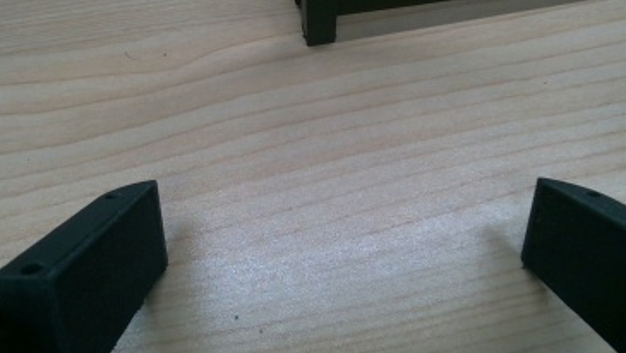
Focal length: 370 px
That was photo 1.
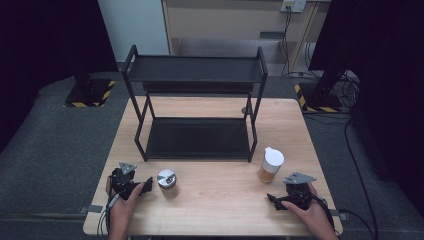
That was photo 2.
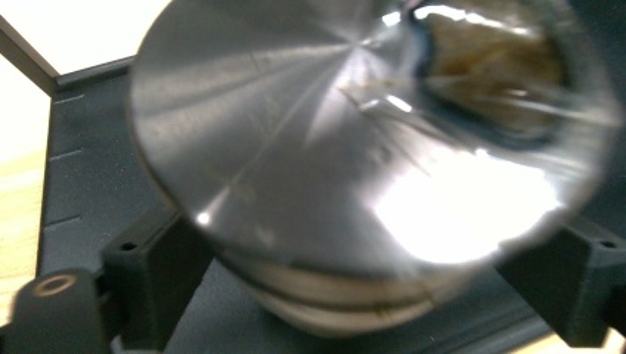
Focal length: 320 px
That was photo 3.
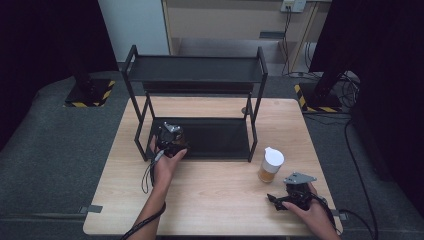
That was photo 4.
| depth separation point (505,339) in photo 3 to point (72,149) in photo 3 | 0.053 metres |
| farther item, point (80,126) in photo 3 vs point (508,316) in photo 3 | Point (80,126) in photo 3 |
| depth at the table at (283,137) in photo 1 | 0.094 metres |
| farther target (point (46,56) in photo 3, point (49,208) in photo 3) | Point (46,56) in photo 3 |
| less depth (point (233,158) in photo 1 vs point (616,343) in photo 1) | Point (616,343) in photo 1 |
